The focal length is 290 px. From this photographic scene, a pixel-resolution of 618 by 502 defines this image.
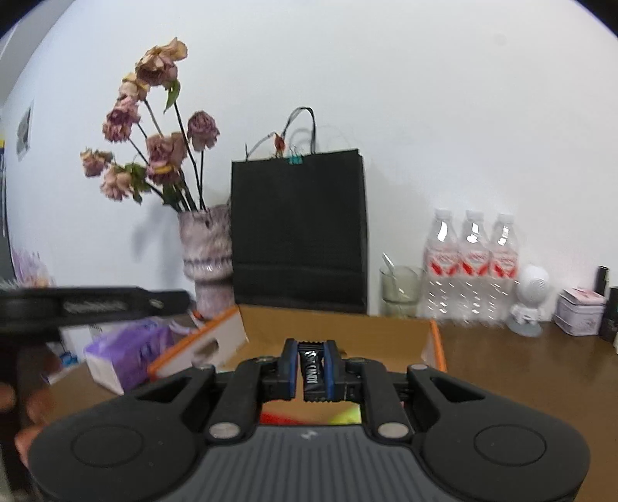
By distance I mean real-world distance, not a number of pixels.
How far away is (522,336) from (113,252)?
1208 millimetres

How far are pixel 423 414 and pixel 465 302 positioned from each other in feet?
1.68

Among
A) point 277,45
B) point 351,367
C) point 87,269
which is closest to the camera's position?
point 351,367

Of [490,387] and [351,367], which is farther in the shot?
[490,387]

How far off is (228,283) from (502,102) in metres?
0.71

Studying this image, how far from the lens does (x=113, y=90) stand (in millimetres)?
657

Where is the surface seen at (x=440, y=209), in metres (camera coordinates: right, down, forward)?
(0.239, -0.127, 0.481)

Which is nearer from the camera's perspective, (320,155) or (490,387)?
(490,387)

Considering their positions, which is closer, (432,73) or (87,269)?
(432,73)

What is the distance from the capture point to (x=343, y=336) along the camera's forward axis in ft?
1.47

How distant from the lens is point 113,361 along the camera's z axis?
324 millimetres

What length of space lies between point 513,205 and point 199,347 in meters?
0.62

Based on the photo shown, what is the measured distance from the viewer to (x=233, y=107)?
0.57 metres

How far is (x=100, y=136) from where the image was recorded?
0.72 meters

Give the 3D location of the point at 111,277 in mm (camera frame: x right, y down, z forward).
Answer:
(-743, -6, 888)

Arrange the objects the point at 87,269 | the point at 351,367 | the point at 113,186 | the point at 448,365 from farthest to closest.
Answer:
the point at 87,269 > the point at 113,186 > the point at 448,365 > the point at 351,367

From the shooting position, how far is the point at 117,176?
45.0 centimetres

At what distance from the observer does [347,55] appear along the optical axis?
46.4cm

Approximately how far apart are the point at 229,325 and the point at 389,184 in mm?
399

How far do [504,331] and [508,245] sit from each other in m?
0.17

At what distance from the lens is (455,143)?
461mm

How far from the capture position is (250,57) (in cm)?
52.1

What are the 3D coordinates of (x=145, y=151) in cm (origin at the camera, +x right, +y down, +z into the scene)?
(-48.8, -37.5, 68.9)
